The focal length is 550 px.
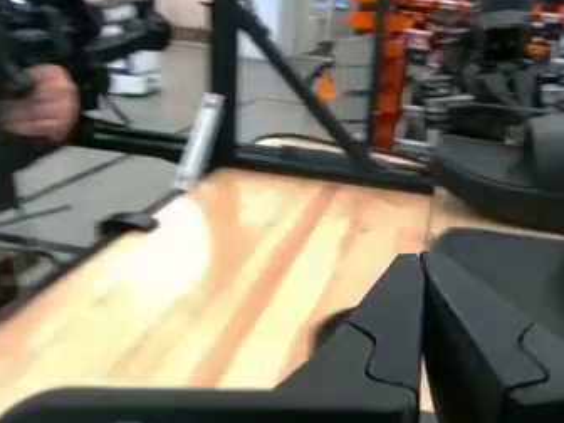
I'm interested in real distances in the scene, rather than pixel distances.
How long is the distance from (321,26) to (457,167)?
4632 mm

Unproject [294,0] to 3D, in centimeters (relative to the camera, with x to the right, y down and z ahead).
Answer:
(11.7, -181.5, 463.6)

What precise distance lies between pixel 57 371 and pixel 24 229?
223.9 centimetres

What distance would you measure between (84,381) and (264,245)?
0.749 feet

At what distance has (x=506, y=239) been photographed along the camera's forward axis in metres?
0.205

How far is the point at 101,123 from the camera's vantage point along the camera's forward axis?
0.873m

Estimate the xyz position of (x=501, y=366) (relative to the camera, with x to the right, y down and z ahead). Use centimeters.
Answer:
(2.5, 1.8, 6.0)

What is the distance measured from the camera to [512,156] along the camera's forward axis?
0.303 m

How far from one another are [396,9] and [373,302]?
245.4 centimetres

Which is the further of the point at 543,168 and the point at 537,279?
the point at 543,168

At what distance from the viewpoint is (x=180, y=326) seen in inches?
17.54

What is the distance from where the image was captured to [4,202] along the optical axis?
8.205 ft

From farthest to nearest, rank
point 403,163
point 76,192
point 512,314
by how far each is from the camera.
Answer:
point 76,192 > point 403,163 > point 512,314

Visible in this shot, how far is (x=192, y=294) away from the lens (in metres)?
0.487

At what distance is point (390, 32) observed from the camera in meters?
2.363

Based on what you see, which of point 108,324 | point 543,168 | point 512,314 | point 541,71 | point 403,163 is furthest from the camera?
point 403,163

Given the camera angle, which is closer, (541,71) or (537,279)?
(537,279)

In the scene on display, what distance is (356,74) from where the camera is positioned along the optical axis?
2.588 meters

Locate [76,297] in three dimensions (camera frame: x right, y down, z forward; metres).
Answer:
(-0.165, 0.070, 0.480)

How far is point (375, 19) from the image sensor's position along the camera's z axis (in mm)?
2427

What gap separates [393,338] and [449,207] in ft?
0.798

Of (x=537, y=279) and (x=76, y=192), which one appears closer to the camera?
(x=537, y=279)

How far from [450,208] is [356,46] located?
7.977 feet
